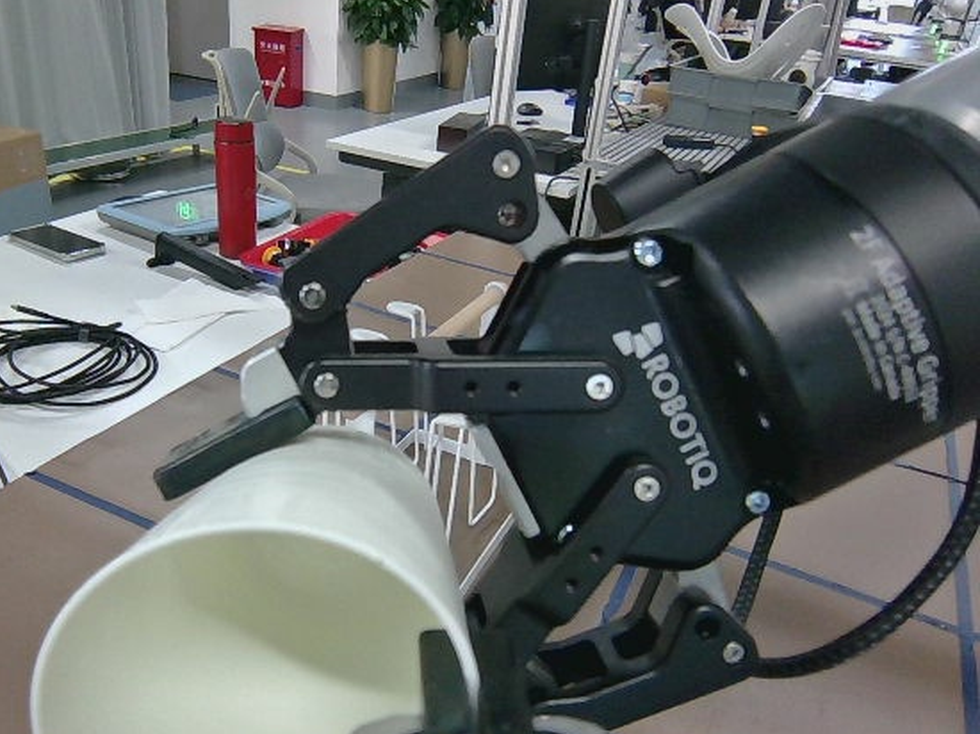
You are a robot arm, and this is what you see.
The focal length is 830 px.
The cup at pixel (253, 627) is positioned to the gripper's left.
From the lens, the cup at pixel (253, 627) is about 0.210 metres away.
